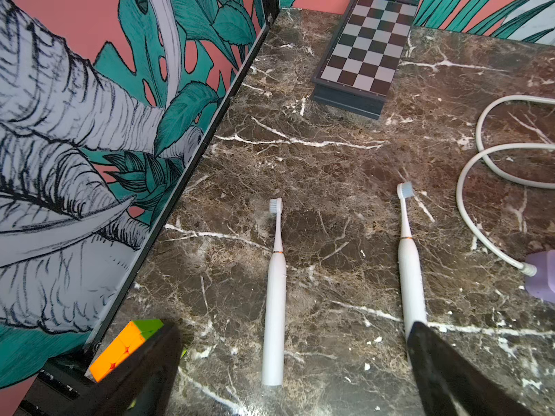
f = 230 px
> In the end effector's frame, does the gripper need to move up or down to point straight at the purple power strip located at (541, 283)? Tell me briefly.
It's down in the gripper's frame.
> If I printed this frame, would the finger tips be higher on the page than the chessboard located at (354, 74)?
No.
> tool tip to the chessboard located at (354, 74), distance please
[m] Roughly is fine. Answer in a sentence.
The distance separating the chessboard located at (354, 74) from the fingertips is 0.40 m.
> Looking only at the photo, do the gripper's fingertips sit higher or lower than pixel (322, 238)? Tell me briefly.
In the photo, the gripper's fingertips appear lower than pixel (322, 238).
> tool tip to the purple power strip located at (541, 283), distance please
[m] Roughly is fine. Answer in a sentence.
The distance separating the purple power strip located at (541, 283) from the fingertips is 0.33 m.
